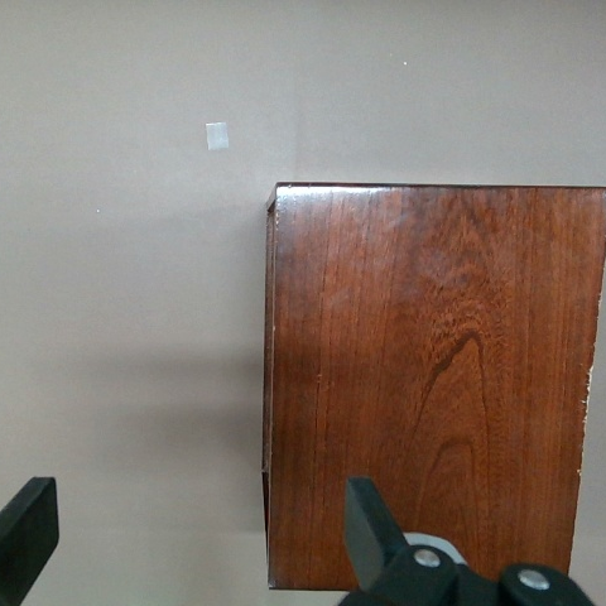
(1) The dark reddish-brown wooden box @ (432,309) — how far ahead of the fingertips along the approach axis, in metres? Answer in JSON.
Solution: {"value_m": 0.224}
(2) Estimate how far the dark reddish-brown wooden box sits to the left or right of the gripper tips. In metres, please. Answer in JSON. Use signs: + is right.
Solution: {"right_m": 0.167}
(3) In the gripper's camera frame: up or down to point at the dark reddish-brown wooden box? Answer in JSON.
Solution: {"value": "up"}
